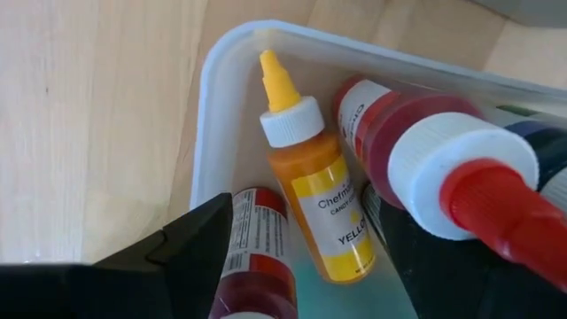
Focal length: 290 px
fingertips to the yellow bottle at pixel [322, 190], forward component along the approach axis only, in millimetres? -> 16mm from the fingertips.
